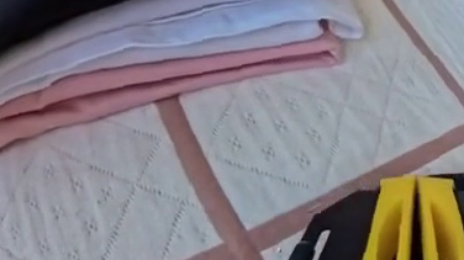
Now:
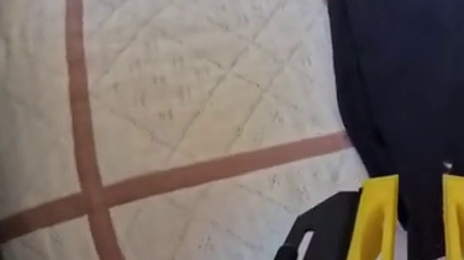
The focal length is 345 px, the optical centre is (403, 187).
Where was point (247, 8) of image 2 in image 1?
out of view
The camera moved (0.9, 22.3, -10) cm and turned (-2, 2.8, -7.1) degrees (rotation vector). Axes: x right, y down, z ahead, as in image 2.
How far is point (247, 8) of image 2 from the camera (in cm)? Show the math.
Same point in image 1: out of view, so can't triangulate
Estimated depth ≈ 19.8 cm
